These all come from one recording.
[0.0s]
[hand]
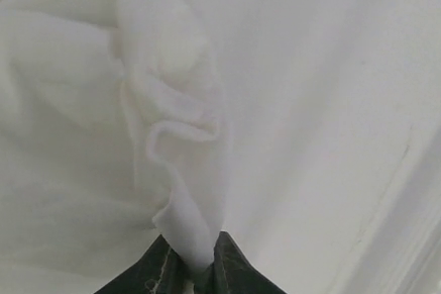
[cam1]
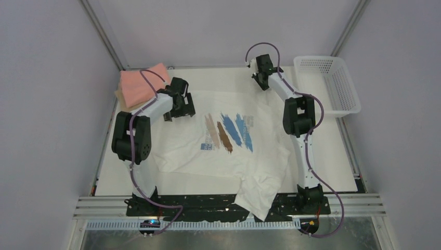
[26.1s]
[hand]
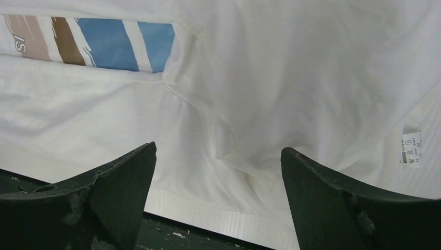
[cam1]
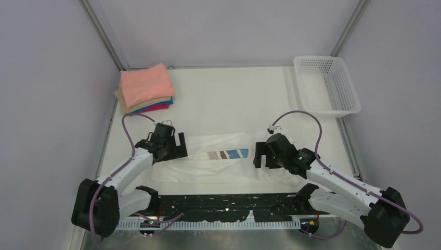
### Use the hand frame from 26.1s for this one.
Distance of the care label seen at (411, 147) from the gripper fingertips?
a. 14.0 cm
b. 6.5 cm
a

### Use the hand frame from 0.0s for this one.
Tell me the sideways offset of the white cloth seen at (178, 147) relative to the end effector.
0.6 cm to the left.

